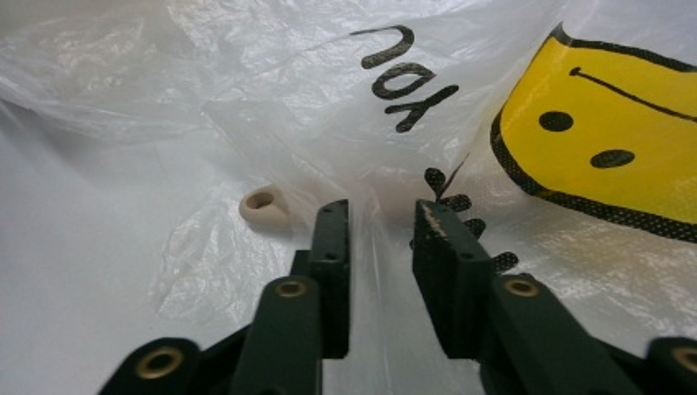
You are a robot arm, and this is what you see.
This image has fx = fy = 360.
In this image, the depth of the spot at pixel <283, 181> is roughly 16cm.
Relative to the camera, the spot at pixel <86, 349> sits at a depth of 14cm.
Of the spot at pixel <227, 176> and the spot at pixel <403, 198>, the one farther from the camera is the spot at pixel <227, 176>.
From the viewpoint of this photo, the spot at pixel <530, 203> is 12cm away.
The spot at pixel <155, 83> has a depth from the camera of 21cm.
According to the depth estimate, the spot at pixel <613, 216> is 11cm from the camera.
